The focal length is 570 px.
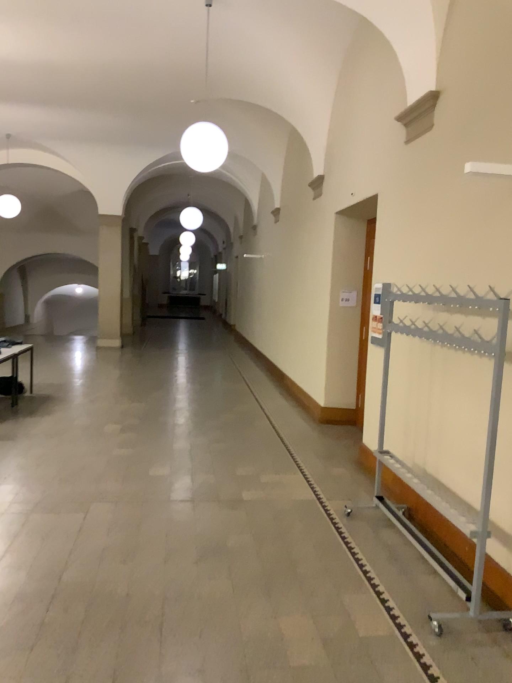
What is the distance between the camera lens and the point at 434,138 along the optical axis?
4.25 metres

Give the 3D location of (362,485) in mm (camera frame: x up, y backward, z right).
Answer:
(-1328, -4957, 944)

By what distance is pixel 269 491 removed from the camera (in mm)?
4734

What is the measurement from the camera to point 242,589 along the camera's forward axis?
325 cm

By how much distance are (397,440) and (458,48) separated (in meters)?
2.89

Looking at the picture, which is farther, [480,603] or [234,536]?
[234,536]

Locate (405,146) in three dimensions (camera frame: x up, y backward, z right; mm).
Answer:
(1572, -4750, 1263)

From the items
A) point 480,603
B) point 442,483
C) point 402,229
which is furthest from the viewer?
point 402,229

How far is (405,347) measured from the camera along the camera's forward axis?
437 centimetres

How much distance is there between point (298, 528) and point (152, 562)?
3.66 ft

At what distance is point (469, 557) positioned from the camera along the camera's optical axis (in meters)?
3.24

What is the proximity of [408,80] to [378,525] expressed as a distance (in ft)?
11.4

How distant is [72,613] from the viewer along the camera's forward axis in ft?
9.62

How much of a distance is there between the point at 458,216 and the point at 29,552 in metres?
3.54

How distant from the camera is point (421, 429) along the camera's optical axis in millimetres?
4383

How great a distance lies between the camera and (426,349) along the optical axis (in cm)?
427

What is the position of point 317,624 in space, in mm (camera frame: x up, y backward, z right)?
(-1522, -2965, 327)

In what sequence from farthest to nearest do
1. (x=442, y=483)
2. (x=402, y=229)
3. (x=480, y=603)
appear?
(x=402, y=229), (x=442, y=483), (x=480, y=603)

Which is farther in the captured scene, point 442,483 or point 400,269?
point 400,269

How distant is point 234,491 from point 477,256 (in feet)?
8.68

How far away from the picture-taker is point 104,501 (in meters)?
4.39

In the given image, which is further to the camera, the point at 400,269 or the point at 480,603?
the point at 400,269

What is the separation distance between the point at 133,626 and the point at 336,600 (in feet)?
3.69
